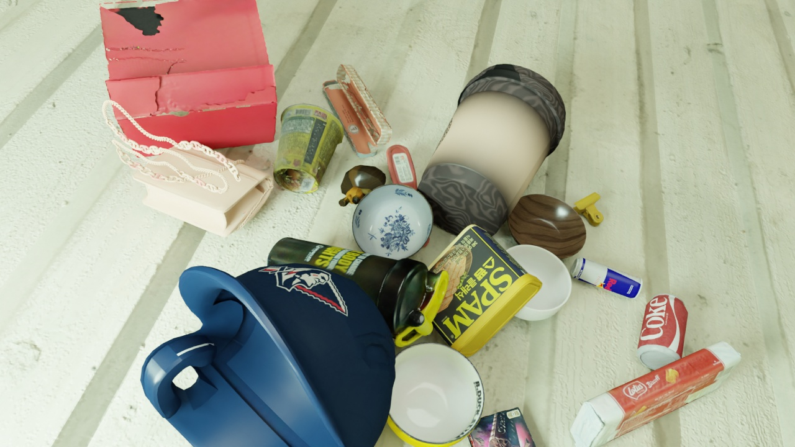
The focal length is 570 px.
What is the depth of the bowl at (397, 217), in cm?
80.4
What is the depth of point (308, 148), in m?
0.802
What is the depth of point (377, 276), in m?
0.647
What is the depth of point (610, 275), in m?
0.801
